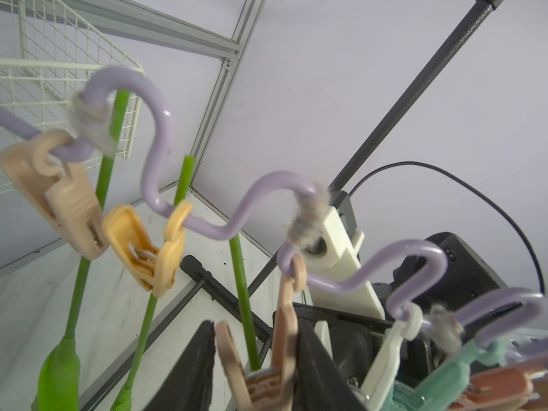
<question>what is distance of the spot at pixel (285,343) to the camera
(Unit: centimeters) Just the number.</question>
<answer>8.5</answer>
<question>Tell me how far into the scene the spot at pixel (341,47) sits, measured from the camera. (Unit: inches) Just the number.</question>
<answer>19.9</answer>
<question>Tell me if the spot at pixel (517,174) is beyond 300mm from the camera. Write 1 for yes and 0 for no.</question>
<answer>1</answer>
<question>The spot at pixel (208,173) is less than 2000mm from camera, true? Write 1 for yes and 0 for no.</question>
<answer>1</answer>
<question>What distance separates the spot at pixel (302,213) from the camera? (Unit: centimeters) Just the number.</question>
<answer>9.1</answer>
